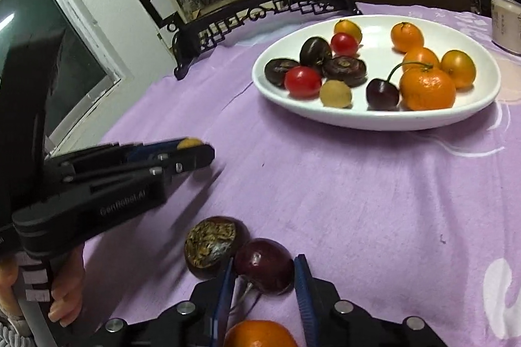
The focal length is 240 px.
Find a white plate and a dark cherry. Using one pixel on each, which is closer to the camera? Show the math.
White plate: at (376, 52), depth ~ 22.3 cm
Dark cherry: at (263, 260), depth ~ 11.2 cm
Depths: 11.2 < 22.3
Closer: dark cherry
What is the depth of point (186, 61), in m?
0.448
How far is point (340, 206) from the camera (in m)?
0.141
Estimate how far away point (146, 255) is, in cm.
17.8
